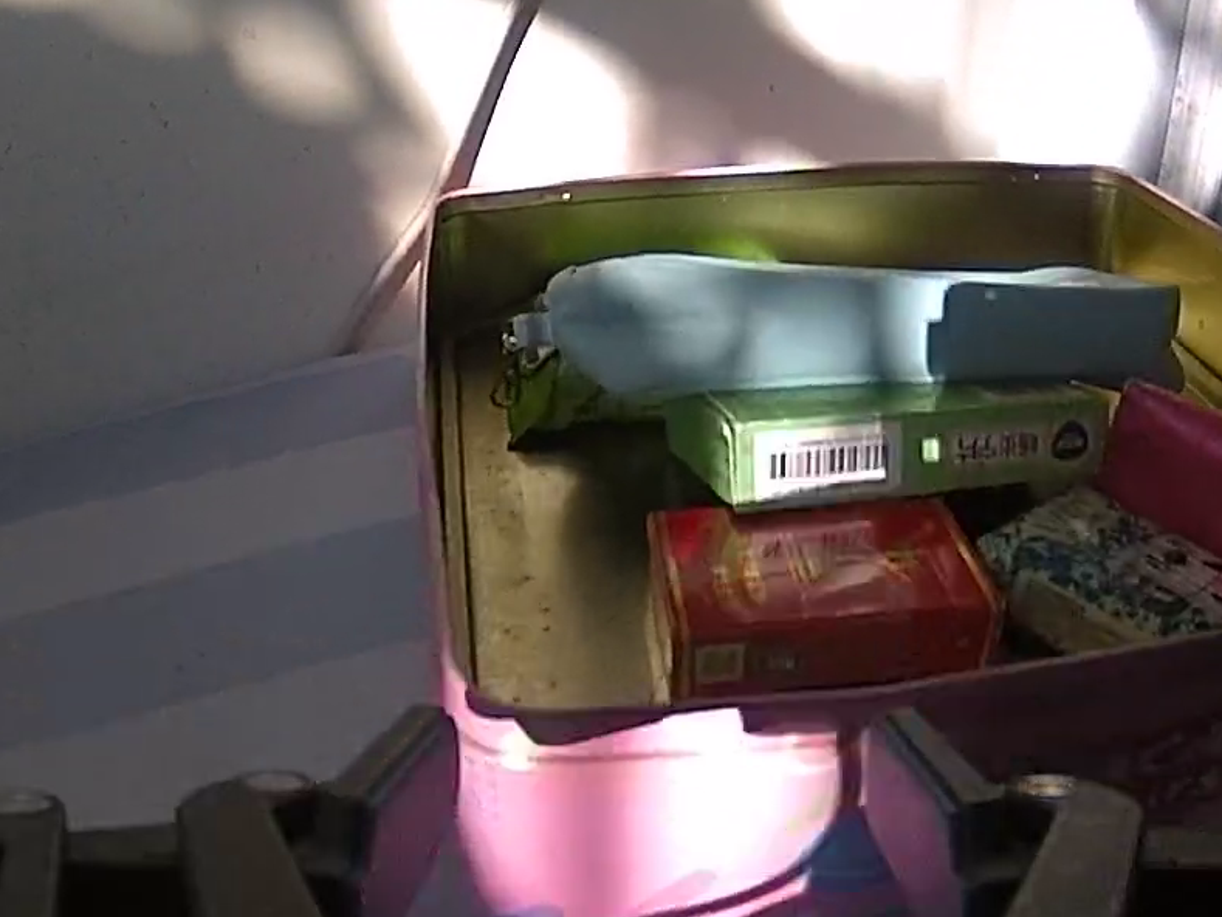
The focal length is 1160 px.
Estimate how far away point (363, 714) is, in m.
0.29
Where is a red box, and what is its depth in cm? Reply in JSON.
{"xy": [863, 589], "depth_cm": 28.8}
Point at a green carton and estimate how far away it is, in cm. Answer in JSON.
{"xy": [768, 449], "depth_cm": 31.7}
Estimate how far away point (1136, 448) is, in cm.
32.9
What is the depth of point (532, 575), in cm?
33.9
